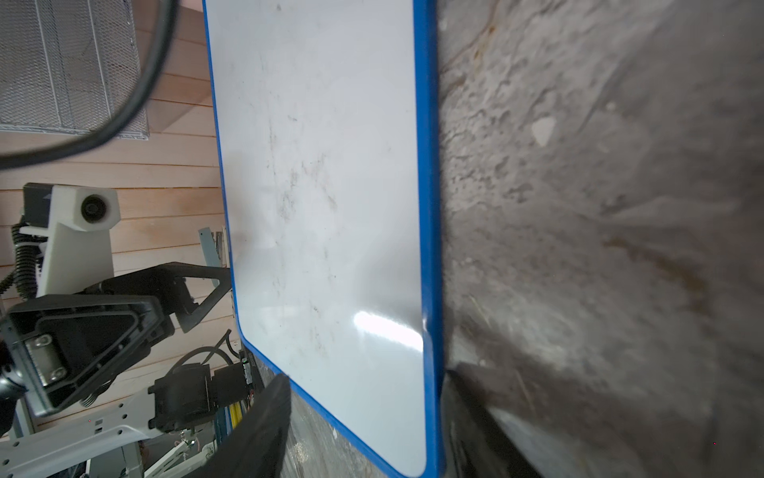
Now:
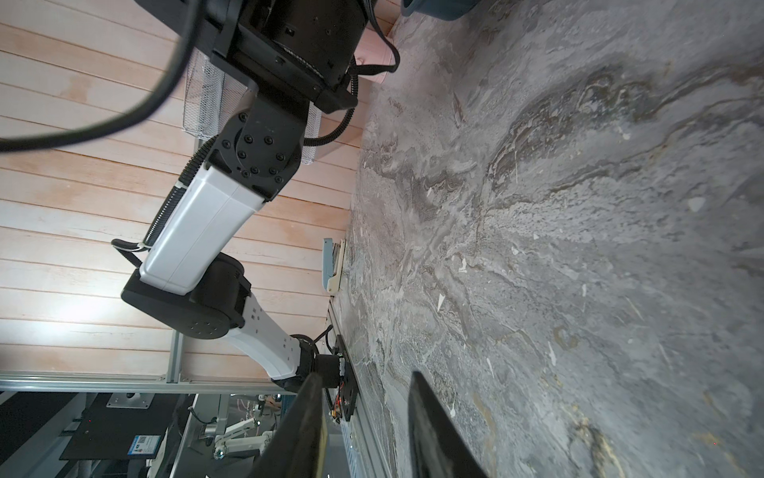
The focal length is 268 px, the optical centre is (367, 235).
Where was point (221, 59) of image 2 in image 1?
moved
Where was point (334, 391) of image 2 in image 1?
[249, 399]
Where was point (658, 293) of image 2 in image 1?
[507, 291]
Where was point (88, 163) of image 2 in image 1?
out of view
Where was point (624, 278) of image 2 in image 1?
[467, 267]
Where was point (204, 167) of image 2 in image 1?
moved
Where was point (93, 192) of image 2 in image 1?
out of view
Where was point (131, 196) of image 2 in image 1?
out of view
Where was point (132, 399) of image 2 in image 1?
out of view
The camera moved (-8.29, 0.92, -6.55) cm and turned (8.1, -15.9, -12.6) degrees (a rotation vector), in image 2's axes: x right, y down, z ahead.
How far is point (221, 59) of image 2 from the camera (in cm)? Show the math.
In image 1: it moved, so can't triangulate
Estimated depth ≈ 16.4 cm
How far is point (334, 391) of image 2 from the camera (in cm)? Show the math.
In image 1: (249, 399)
Lens distortion: small, but non-square pixels can throw off triangulation
Estimated depth ≈ 62.1 cm
